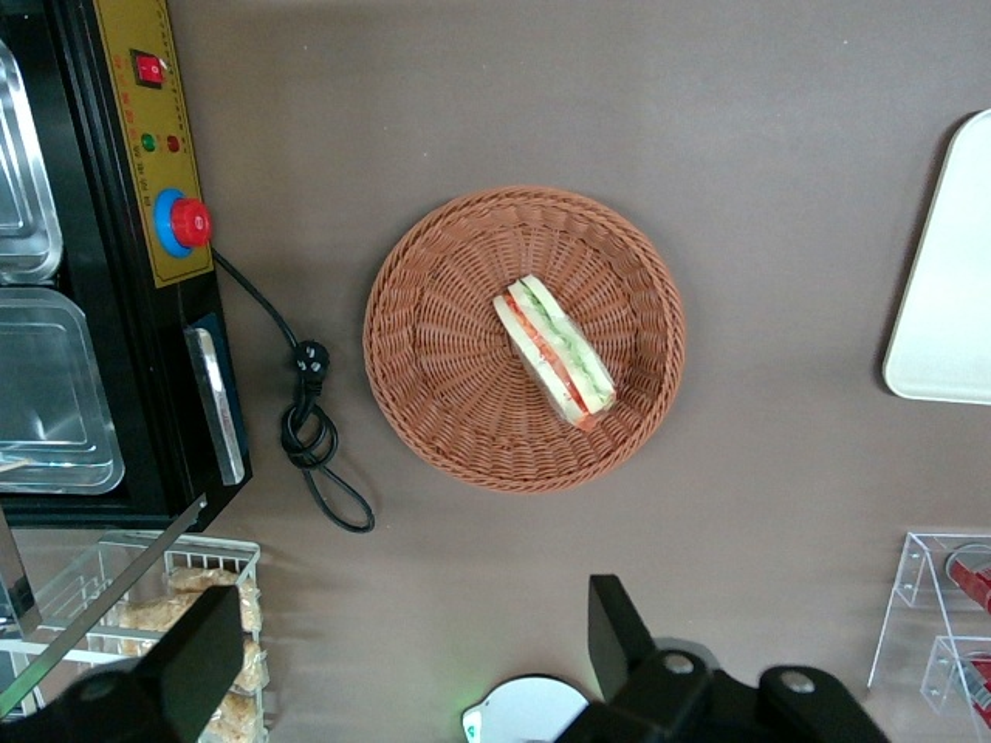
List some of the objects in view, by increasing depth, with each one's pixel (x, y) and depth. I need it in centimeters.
- black oven: [120, 407]; 48.7 cm
- sandwich: [575, 380]; 49.1 cm
- clear plastic container: [58, 434]; 54.8 cm
- white tray: [940, 345]; 57.9 cm
- brown wicker basket: [442, 367]; 60.6 cm
- bagged bread: [158, 615]; 66.0 cm
- bagged bread: [183, 579]; 68.0 cm
- white wire basket: [67, 595]; 69.4 cm
- clear plastic container: [926, 683]; 71.6 cm
- bagged bread: [253, 675]; 72.5 cm

